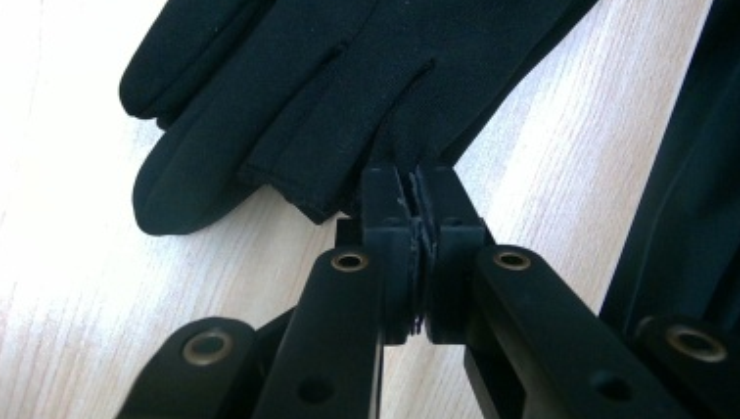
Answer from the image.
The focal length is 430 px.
Between the glove at column 353, row 57 and the spot at column 623, row 292, how far is it? Answer: The segment joining the spot at column 623, row 292 and the glove at column 353, row 57 has a length of 16.0 cm.
What's the range from the camera to the glove at column 353, row 57? Answer: The glove at column 353, row 57 lies at roughly 13.0 cm from the camera.
Is the spot at column 8, row 404 or the spot at column 623, row 292 the nearer one? Answer: Of the spot at column 8, row 404 and the spot at column 623, row 292, nearest the camera position is the spot at column 8, row 404.
6 cm — is the spot at column 365, row 4 closer than that to the camera? Answer: Nope
For the log: distance between the spot at column 8, row 404 and the spot at column 365, row 4? Answer: From the spot at column 8, row 404 to the spot at column 365, row 4 it is 18.3 cm.
